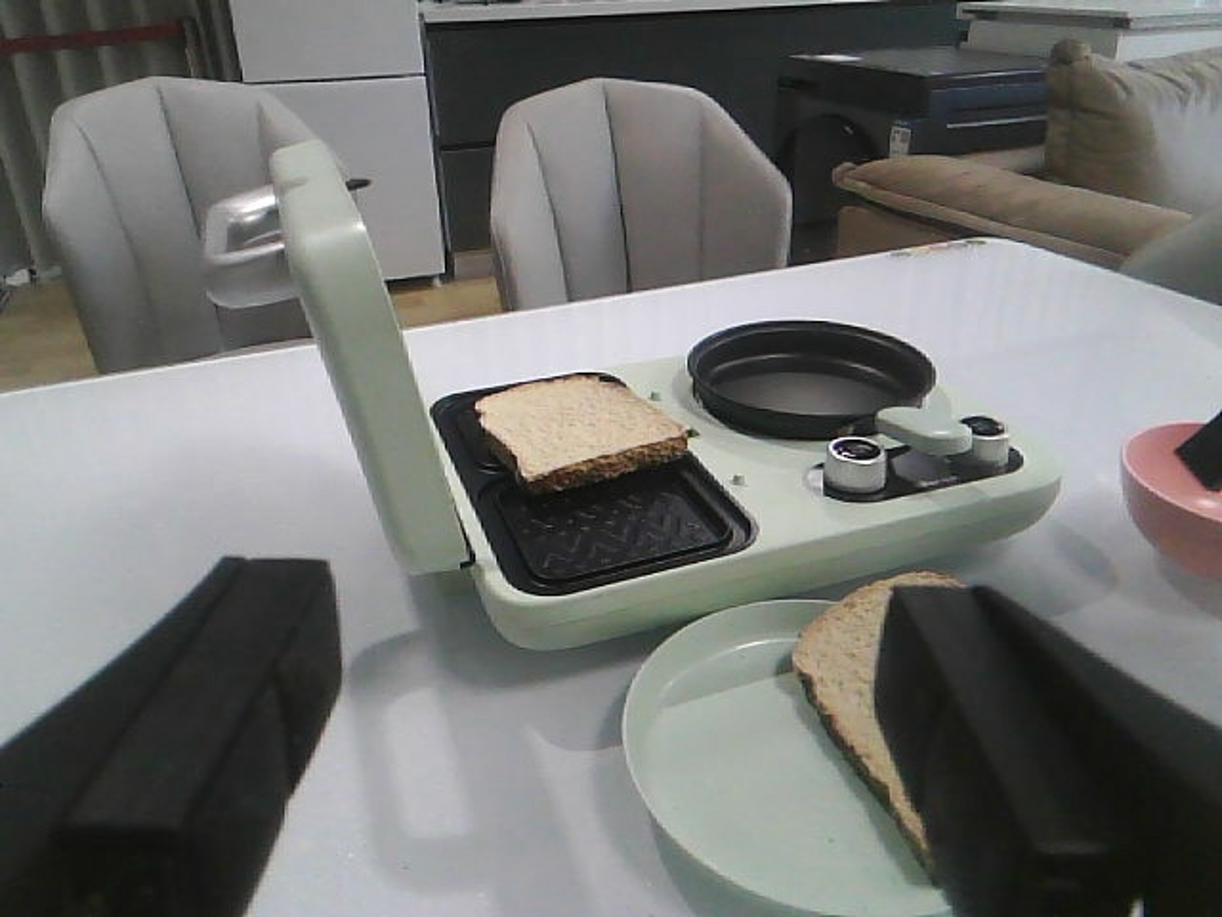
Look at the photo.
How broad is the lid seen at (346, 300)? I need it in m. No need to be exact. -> Looks like 0.03 metres.
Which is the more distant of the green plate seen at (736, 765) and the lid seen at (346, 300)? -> Looks like the green plate.
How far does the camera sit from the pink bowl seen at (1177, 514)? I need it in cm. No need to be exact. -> 50 centimetres from the camera.
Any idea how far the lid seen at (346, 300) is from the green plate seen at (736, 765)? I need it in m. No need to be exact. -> Around 0.26 metres.
